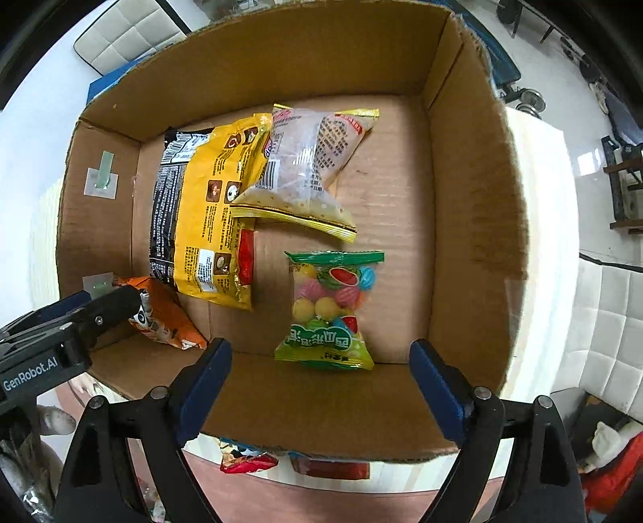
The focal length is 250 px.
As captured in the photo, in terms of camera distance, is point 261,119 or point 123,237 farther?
point 123,237

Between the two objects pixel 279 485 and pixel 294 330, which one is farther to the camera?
pixel 279 485

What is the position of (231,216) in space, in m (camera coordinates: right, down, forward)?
(-0.065, -0.042, 0.172)

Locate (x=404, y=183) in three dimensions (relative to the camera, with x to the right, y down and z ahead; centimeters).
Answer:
(6.9, -7.2, 18.2)

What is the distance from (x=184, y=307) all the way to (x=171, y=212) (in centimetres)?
9.8

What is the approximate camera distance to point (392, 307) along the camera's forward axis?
0.192 m

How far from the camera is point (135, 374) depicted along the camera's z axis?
0.149 m

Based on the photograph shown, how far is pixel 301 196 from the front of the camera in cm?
13.9

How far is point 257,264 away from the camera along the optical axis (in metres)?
0.209

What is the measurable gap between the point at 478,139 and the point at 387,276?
123 mm

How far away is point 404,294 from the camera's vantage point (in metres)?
0.190

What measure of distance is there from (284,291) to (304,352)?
56mm

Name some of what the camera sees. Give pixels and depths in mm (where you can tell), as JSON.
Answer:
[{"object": "candy bag", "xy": [332, 310], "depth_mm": 167}, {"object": "clear bag", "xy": [310, 169]}, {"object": "box", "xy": [474, 209], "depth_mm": 117}]

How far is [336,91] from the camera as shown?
0.573ft

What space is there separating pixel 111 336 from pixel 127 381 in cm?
10.5

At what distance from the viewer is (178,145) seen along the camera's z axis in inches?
7.06

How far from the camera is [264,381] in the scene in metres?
0.170

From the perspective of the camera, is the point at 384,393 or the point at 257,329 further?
the point at 257,329
